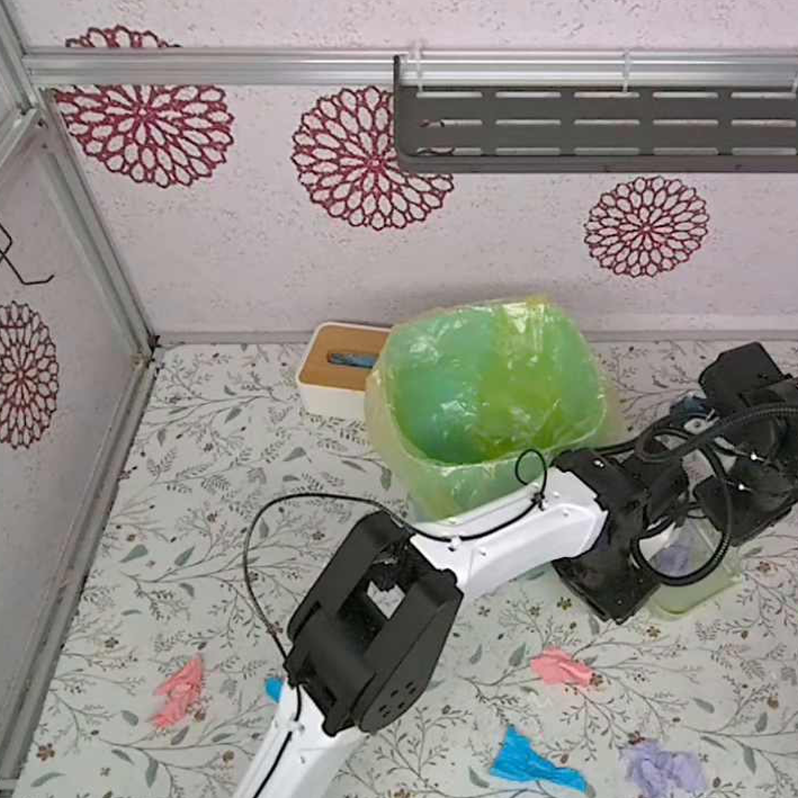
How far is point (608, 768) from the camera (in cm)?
85.5
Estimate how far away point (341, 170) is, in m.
1.06
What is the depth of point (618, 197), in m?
1.11
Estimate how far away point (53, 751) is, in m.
0.86
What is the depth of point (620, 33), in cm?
93.4
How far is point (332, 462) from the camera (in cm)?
110.0
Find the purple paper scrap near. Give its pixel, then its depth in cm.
(657, 769), 83.7 cm
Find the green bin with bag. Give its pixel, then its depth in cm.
(472, 404), 98.3 cm
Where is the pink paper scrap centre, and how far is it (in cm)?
(554, 665), 90.6 cm
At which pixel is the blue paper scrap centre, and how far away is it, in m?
(516, 756), 0.861 m
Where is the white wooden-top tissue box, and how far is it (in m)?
(335, 362), 1.153 m
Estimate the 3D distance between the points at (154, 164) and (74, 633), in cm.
57.2
